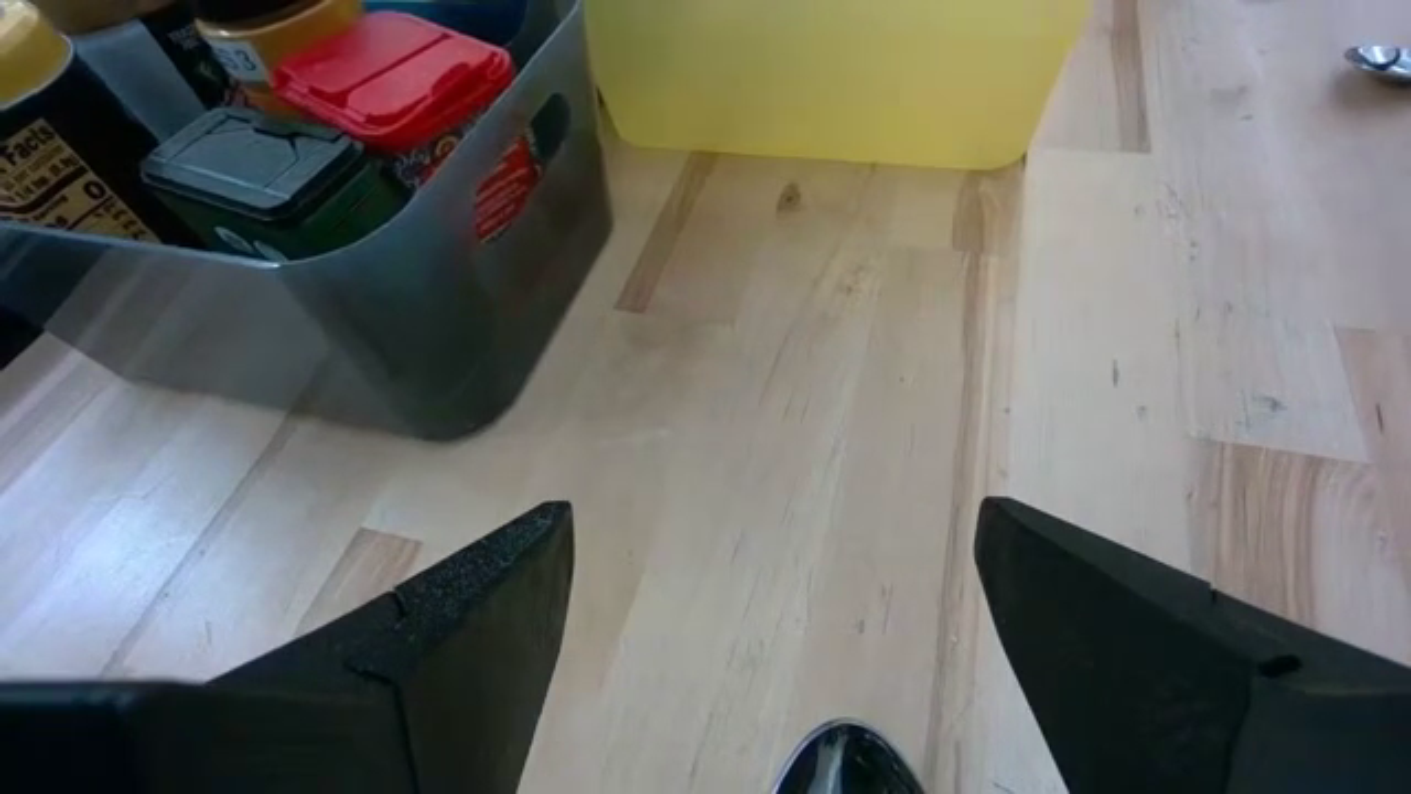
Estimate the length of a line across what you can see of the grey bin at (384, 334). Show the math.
Real span: about 18.2 cm
Edge pixels: (121, 376), (603, 172)
Span in the image = sqrt((603 - 121)^2 + (376 - 172)^2) = 523 px
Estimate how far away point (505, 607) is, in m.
0.08
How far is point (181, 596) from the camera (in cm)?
19.9
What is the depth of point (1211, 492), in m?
0.18
